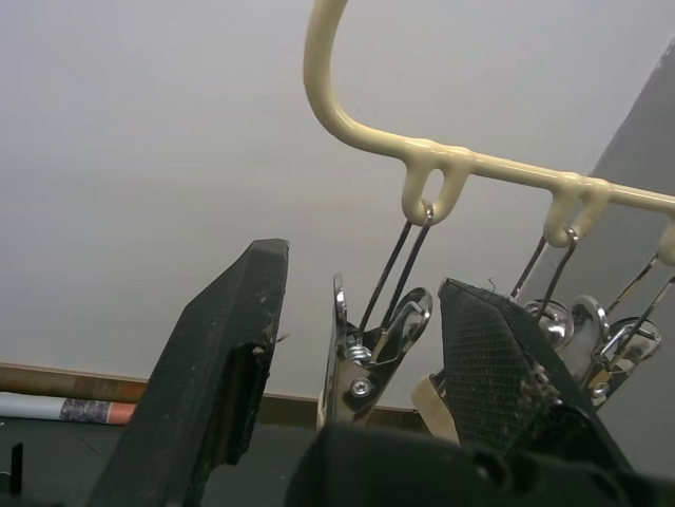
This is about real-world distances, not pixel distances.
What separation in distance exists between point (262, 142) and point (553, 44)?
1.431 ft

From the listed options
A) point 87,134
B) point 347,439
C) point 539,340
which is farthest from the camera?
point 87,134

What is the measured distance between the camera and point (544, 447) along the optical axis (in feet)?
0.213

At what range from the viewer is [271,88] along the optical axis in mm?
558

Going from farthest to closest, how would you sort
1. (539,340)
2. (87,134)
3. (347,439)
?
(87,134), (539,340), (347,439)

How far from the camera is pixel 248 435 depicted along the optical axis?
0.234 ft

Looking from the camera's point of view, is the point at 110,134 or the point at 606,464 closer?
the point at 606,464

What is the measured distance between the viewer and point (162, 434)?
0.192ft

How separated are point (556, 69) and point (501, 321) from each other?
2.169ft

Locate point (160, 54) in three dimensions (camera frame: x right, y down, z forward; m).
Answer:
(-0.219, -0.247, 0.517)

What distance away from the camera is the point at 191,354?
0.065 metres

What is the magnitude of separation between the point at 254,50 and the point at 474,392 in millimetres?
545

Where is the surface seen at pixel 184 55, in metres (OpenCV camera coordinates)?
(-0.191, -0.248, 0.521)

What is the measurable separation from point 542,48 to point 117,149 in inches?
24.13

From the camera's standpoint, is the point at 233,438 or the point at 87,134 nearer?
the point at 233,438

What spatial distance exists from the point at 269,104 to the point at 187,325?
0.546 m

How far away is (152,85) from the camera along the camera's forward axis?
21.02 inches

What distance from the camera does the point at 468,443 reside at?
8.2 centimetres

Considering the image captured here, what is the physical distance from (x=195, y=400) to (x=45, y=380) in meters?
0.836

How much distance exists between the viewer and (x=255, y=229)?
0.644m

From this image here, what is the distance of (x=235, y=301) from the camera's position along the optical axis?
2.89 inches

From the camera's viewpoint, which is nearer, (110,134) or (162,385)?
(162,385)

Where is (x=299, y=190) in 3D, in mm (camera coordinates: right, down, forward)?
(-56, -93, 632)
